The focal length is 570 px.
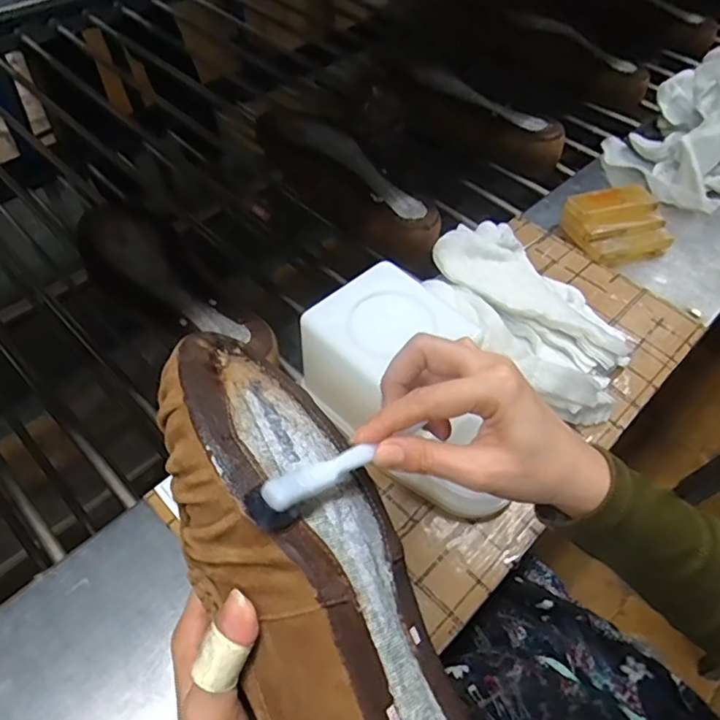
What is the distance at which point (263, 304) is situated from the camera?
0.639 metres

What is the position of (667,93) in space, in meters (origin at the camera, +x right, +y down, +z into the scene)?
(0.400, -0.347, 0.738)

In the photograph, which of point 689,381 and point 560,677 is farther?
point 689,381

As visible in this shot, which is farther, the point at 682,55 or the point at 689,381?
the point at 689,381

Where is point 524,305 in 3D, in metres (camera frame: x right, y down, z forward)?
(0.150, -0.050, 0.518)

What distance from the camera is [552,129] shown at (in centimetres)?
75.2

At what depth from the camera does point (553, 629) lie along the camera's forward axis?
476mm

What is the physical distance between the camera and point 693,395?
55.68 inches

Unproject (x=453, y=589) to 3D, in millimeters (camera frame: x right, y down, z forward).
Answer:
(67, 166, 410)

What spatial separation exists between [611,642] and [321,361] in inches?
12.88

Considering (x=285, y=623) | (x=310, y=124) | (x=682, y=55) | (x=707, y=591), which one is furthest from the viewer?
(x=682, y=55)

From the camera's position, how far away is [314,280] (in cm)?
66.0

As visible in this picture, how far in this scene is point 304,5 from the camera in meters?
1.218

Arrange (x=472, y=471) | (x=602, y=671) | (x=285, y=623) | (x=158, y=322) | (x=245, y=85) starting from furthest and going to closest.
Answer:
(x=245, y=85)
(x=158, y=322)
(x=602, y=671)
(x=472, y=471)
(x=285, y=623)

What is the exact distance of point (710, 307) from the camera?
0.596 m

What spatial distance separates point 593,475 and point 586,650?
0.252 meters

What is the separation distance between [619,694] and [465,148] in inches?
25.96

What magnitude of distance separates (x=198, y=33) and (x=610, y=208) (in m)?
0.892

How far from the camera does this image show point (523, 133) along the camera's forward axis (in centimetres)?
76.7

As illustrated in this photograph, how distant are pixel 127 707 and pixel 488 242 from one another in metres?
0.464

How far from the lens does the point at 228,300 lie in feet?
1.867

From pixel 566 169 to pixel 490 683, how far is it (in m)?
0.668

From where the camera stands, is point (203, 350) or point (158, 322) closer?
point (203, 350)
